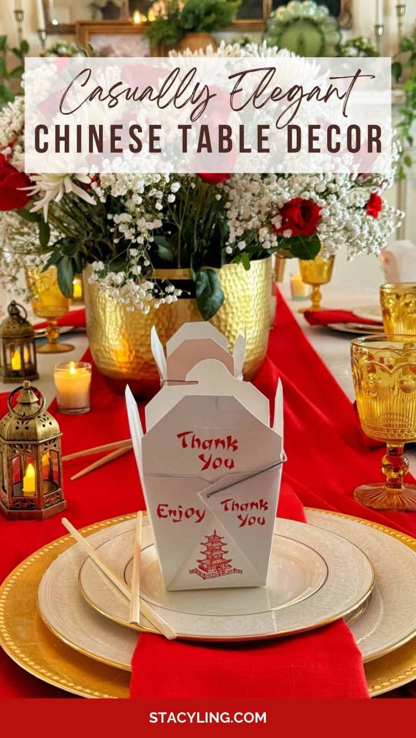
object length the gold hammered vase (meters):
0.24
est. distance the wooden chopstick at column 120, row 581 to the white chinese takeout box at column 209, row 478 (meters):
0.10
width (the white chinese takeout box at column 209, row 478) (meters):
0.10
